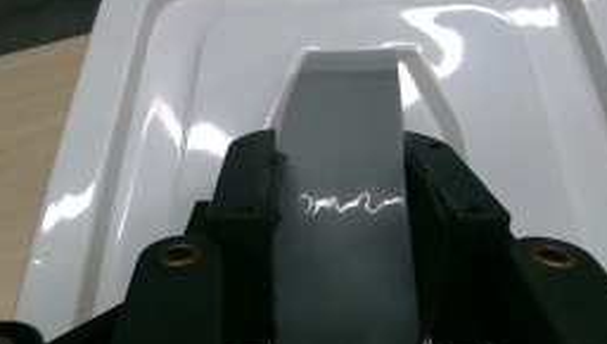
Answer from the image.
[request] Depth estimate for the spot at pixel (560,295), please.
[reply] approx. 6.9 cm
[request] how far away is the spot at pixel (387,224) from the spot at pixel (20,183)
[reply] approx. 31.7 cm
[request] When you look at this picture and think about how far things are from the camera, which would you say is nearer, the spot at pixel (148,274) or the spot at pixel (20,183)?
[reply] the spot at pixel (148,274)
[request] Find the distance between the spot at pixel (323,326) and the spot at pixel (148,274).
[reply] approx. 3.4 cm
